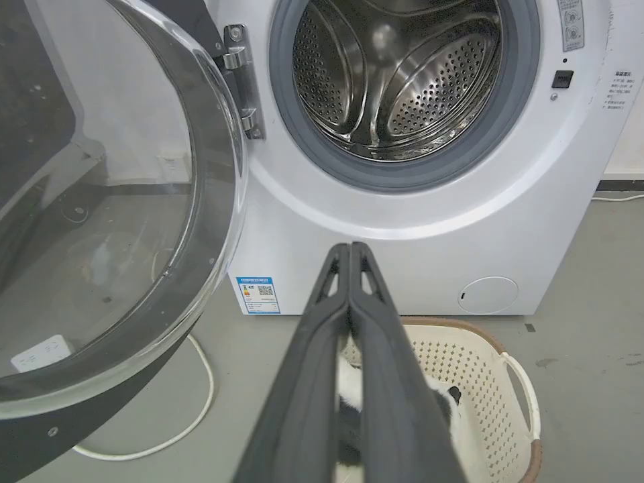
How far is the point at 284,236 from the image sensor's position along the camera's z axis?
0.556 m

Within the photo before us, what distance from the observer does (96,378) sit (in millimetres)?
239

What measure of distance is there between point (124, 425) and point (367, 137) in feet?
2.527

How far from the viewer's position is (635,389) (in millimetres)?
515

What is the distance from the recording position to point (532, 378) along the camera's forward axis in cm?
56.0

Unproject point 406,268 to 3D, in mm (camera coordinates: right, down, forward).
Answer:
(148, 49, 574)

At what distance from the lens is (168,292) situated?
1.064ft

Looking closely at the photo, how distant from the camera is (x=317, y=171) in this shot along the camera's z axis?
1.635 ft

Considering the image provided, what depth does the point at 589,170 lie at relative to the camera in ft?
1.374

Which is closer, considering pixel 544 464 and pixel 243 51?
pixel 243 51

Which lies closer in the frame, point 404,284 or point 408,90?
point 404,284

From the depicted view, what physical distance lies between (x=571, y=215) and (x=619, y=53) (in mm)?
232

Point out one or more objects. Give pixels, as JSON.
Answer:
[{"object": "white cord", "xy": [212, 386]}]

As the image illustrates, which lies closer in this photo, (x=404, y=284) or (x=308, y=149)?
(x=308, y=149)

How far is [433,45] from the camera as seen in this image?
67.8cm

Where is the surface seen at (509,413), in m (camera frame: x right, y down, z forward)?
(0.247, 0.229, 0.410)

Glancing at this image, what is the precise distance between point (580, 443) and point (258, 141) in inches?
26.80

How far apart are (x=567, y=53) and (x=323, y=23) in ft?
1.616
